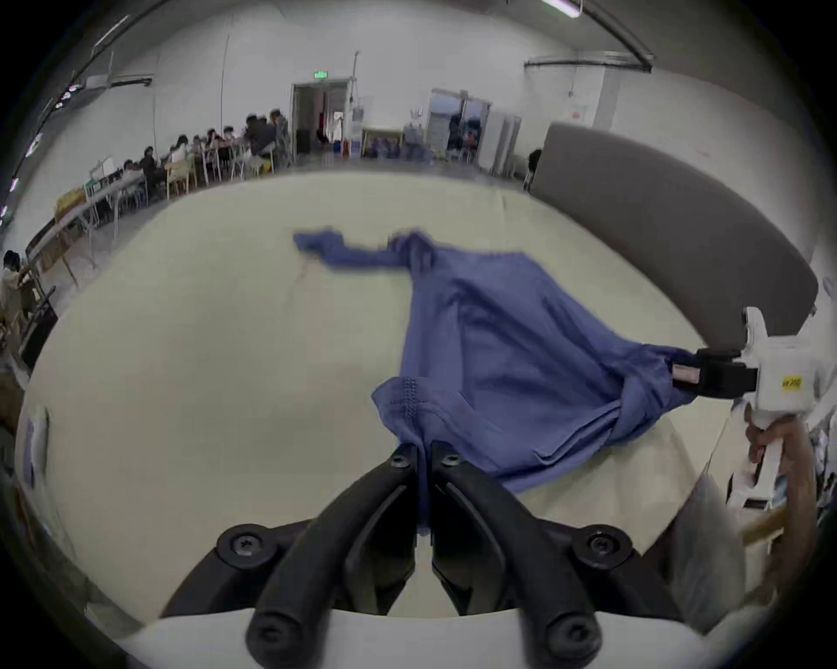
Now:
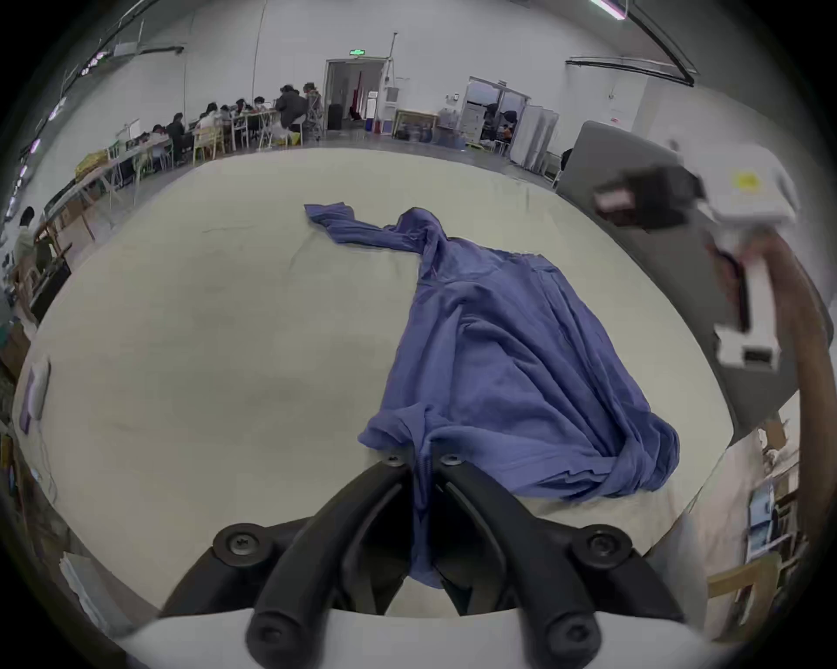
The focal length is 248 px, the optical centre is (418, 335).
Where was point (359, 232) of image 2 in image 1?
[350, 255]
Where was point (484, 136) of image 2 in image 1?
[450, 146]
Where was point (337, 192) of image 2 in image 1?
[319, 216]
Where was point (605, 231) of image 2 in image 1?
[582, 225]
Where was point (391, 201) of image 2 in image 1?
[375, 221]
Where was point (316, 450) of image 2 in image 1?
[348, 477]
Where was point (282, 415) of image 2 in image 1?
[306, 447]
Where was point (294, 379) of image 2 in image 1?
[312, 409]
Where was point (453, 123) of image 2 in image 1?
[419, 137]
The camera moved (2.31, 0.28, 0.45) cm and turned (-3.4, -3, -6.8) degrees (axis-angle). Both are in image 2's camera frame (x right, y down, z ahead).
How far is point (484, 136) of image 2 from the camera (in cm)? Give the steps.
In image 1: (450, 146)
Lens distortion: too large to triangulate
Depth by eye ≈ 571.8 cm
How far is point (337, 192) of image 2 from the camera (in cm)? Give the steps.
In image 1: (319, 216)
Lens distortion: too large to triangulate
Depth by eye ≈ 51.7 cm
